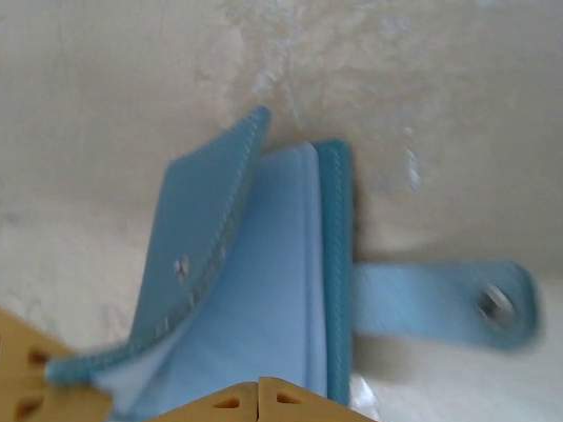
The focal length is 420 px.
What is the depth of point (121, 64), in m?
0.200
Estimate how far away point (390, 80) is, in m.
0.125
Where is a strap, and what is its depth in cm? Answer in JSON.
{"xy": [449, 303], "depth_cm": 11.2}
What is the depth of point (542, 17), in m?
0.101
